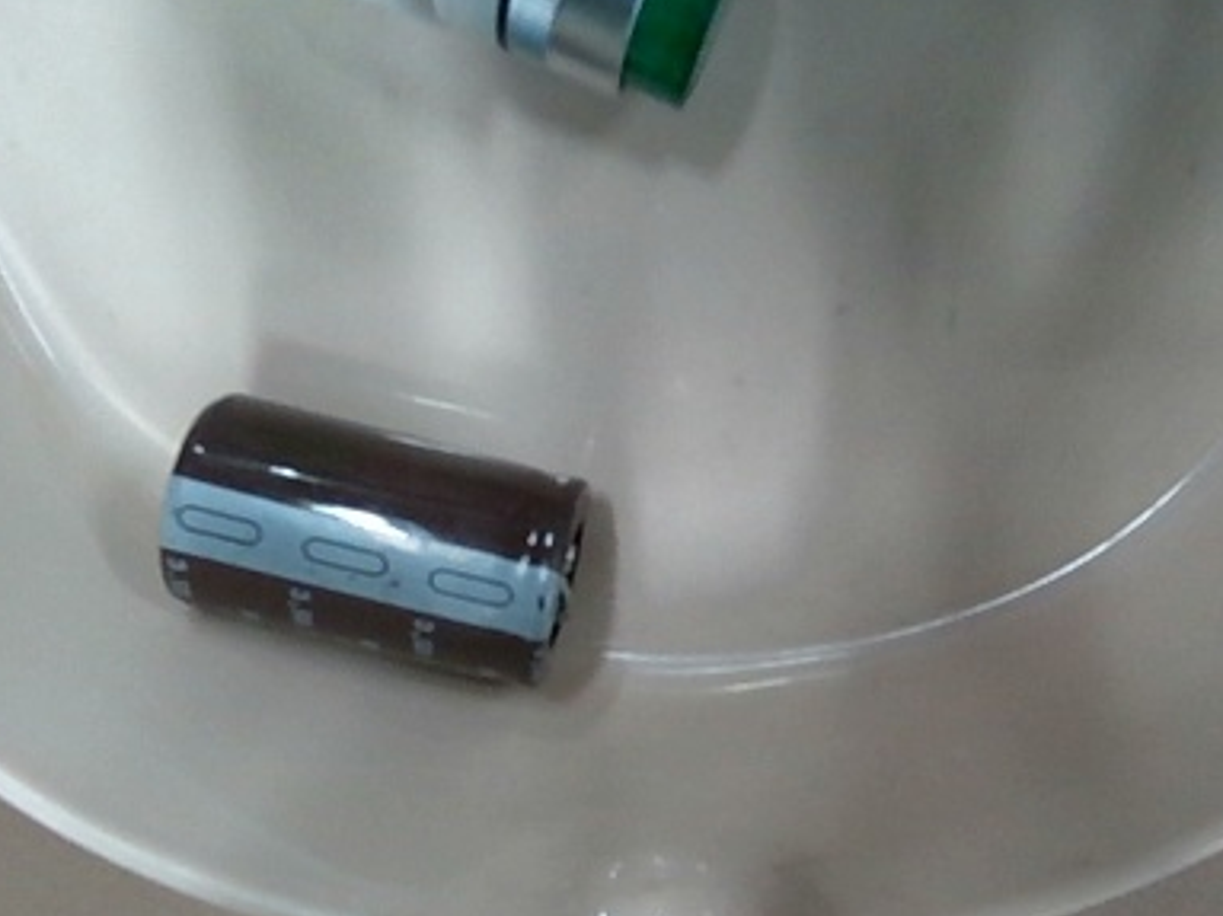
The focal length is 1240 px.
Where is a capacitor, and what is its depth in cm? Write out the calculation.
Position in the image: (378, 544)
Edge pixels: (168, 490), (570, 592)
Size in pixels = sqrt((570 - 168)^2 + (592 - 490)^2) = 415 px
True size: about 5.8 cm
Distance = focal length * true size / size in pixels = 1240 * 5.8 / 415 = 17.3 cm
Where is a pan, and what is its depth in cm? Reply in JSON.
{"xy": [1042, 336], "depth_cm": 18.8}
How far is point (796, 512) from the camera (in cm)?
19.6
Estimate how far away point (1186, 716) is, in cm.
16.7
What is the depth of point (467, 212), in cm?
18.3
